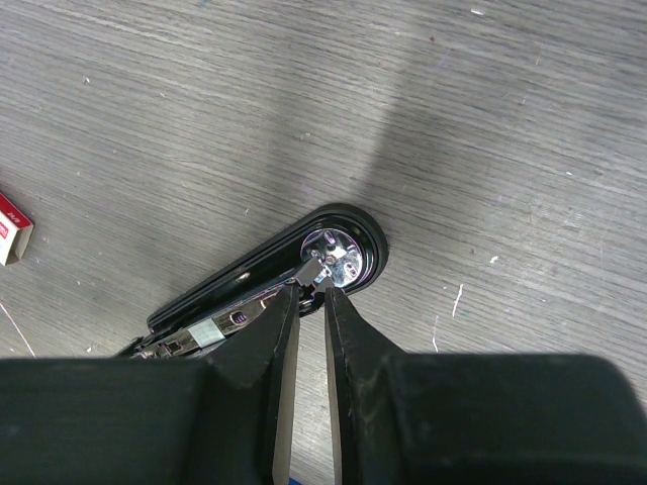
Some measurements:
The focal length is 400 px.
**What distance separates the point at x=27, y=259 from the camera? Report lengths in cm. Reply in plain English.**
I'd estimate 26.8 cm.

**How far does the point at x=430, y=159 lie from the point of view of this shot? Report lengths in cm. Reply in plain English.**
The point at x=430, y=159 sits about 15.5 cm away.

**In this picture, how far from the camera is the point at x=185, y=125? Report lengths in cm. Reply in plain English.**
About 18.7 cm.

